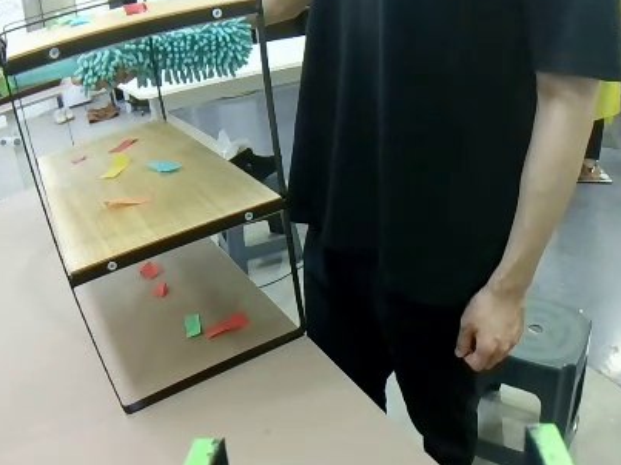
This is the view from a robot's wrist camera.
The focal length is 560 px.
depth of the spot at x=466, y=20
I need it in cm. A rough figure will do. About 53 cm.
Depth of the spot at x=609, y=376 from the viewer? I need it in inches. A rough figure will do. That's 61 in.
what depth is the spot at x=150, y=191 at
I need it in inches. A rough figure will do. Its depth is about 22 in.
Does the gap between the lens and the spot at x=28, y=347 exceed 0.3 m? Yes.
